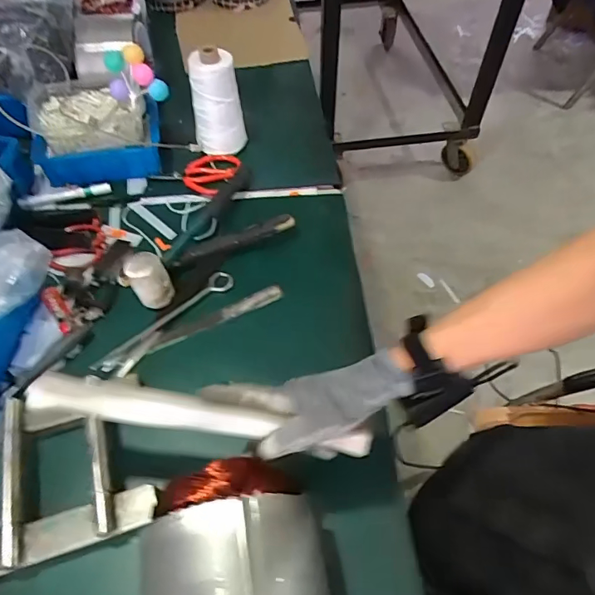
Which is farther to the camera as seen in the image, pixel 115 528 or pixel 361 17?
pixel 361 17

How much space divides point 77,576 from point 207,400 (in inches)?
9.58

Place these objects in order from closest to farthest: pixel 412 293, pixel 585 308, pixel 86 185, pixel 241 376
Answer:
1. pixel 585 308
2. pixel 241 376
3. pixel 86 185
4. pixel 412 293

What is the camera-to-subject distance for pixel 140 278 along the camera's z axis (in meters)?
0.604

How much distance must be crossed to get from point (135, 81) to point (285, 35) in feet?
1.845

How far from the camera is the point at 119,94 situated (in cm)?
71.7

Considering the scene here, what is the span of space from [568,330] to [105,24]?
2.639 ft

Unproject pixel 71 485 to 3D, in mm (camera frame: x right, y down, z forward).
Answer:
(-263, 220, 552)

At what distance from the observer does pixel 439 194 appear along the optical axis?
1759mm

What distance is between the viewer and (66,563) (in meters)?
0.483

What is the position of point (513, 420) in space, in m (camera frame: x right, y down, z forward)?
(0.345, 0.196, 0.757)

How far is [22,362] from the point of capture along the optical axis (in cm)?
61.3

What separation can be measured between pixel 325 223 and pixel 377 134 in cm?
147.0

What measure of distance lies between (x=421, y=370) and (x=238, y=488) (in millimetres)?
185

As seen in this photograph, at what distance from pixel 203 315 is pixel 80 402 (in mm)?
260

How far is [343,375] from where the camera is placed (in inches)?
16.46

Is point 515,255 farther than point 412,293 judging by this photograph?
Yes

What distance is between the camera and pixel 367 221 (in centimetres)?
166.2

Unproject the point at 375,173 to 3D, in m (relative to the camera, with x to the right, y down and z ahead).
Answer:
(0.291, -0.465, 1.770)

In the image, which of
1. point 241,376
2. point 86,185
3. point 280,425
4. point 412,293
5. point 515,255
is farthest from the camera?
point 515,255

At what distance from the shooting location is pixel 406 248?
65.57 inches

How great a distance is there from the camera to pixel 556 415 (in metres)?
0.741

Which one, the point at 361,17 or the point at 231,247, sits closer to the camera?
the point at 231,247
